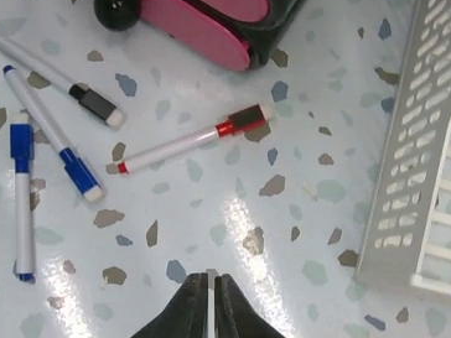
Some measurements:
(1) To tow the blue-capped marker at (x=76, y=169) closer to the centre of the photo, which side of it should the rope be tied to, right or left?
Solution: Right.
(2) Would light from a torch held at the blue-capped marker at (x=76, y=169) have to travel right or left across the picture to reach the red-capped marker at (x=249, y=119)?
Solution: Right.
